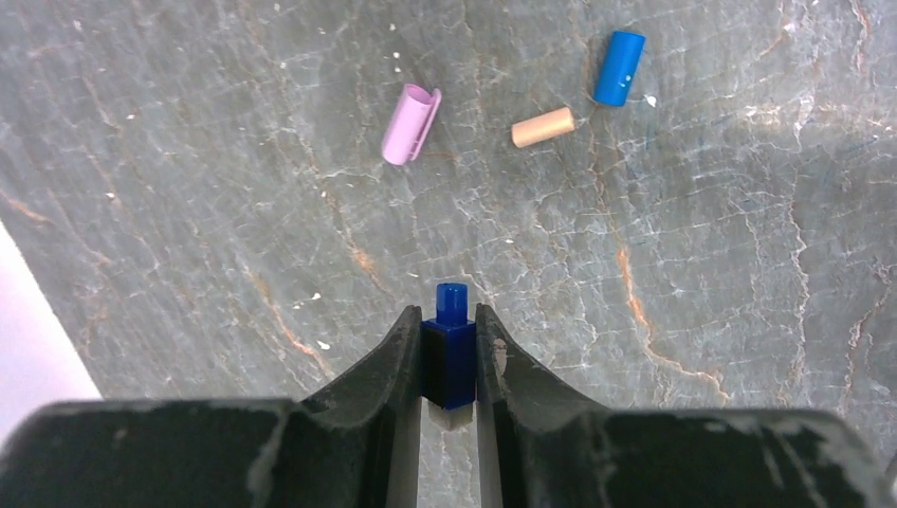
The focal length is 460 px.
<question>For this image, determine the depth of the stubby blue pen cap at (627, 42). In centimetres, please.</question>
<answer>Around 19.9 cm.</answer>
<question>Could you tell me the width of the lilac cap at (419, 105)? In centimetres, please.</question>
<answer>2.0 cm or so.</answer>
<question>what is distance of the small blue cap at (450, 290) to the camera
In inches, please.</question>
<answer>Its depth is about 5.0 in.</answer>
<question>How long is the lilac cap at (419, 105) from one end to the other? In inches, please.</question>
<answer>close to 1.6 in</answer>
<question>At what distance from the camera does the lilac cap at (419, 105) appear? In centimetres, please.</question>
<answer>23.1 cm, roughly.</answer>
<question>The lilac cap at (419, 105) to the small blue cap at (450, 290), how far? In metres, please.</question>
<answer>0.135 m or so.</answer>
